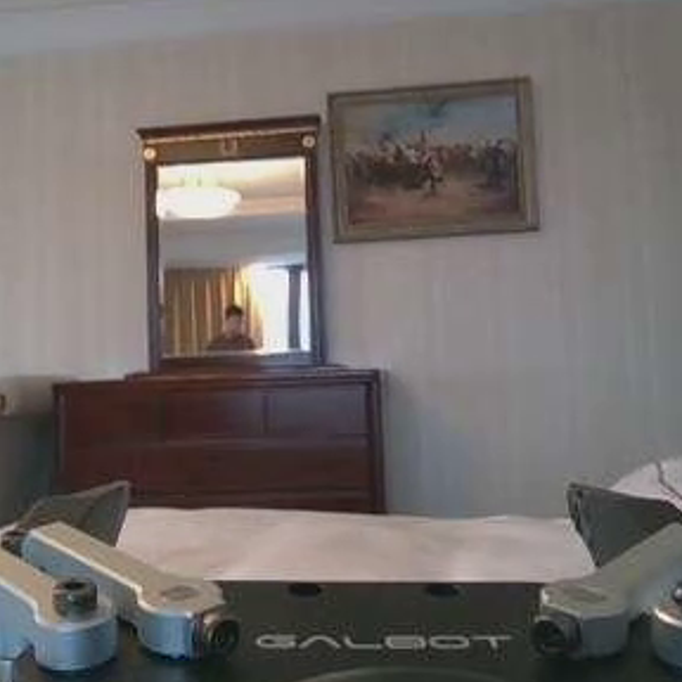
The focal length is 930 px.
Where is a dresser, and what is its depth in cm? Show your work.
Location: (219, 436)
Edge pixels: (58, 440), (382, 440)
Size in pixels = 382 − 58 = 324 px
Real size ≈ 110.8 cm
Depth = focal length × real size ÷ size in pixels = 930 × 110.8 ÷ 324 = 318.0 cm
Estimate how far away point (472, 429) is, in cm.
342.5
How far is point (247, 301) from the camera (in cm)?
355.4
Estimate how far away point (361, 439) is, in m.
3.033
